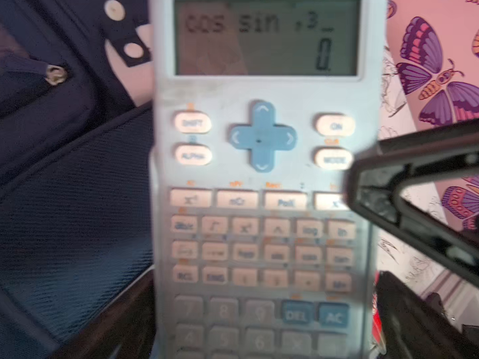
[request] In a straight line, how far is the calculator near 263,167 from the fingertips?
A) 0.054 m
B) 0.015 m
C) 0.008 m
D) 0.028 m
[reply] A)
